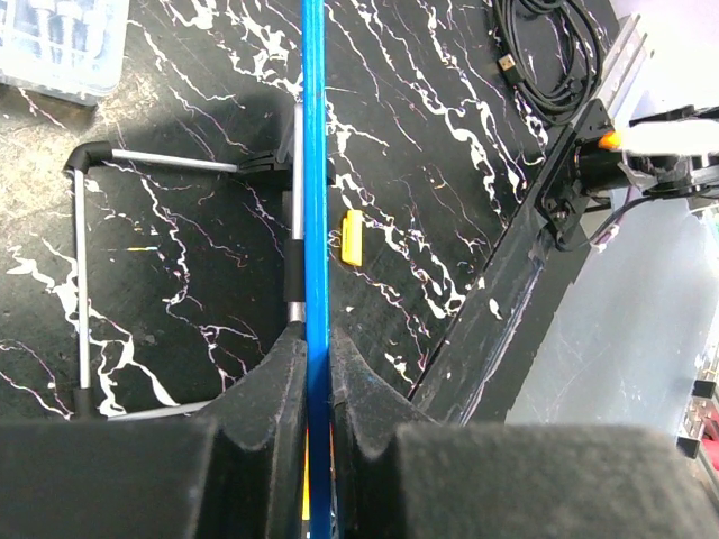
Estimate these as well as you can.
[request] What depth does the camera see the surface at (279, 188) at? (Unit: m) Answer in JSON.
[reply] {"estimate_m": 0.340}
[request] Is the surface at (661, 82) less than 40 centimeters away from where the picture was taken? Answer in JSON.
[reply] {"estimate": false}
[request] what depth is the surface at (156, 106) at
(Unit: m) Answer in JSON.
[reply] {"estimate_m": 0.289}
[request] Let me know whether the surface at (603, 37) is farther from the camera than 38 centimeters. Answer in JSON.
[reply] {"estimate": true}
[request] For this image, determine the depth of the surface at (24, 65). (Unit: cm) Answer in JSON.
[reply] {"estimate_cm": 22.5}
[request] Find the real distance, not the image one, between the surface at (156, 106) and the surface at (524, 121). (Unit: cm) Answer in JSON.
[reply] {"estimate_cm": 39.2}
